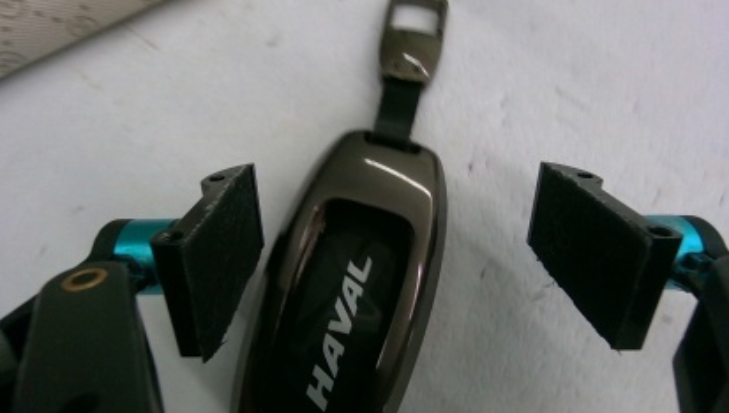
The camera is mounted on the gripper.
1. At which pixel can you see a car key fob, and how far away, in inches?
(345,288), 3.5 inches
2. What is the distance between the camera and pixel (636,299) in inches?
roughly 2.7 inches
